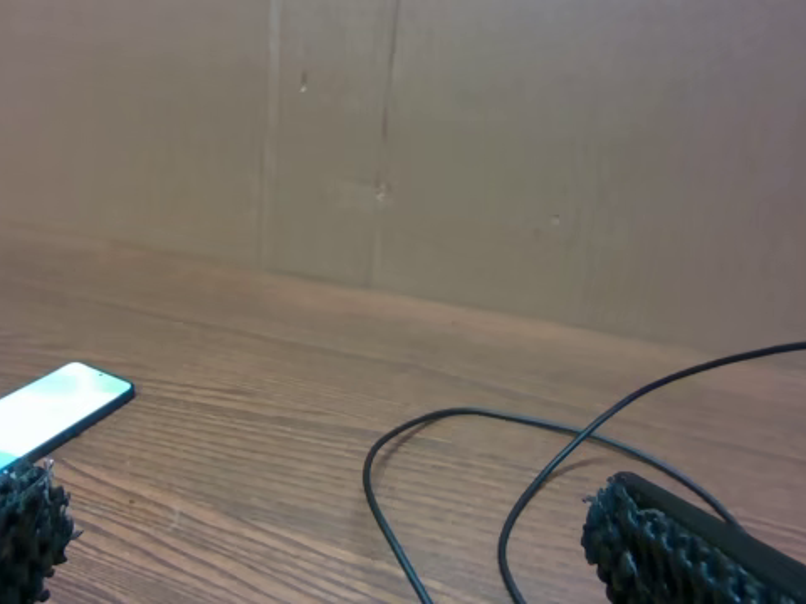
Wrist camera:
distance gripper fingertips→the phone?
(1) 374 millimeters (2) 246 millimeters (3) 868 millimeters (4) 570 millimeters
1
